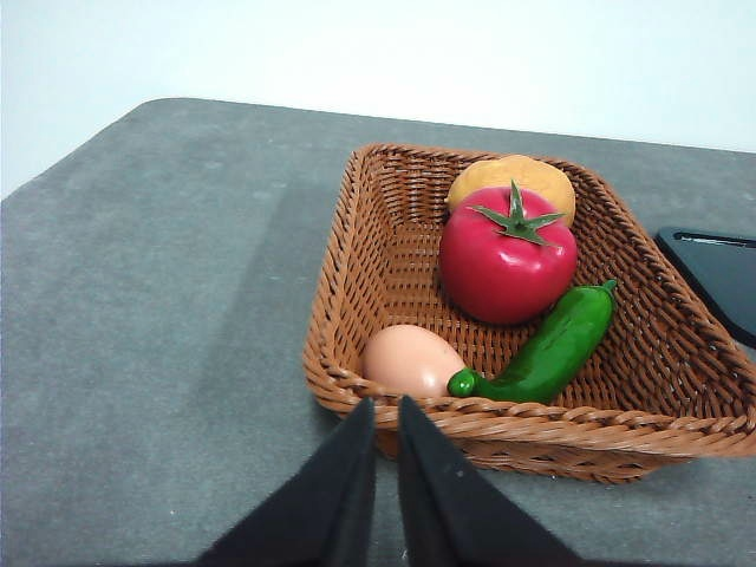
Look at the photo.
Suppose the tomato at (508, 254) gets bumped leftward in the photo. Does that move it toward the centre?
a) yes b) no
a)
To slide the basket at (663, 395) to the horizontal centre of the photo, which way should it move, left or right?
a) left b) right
a)
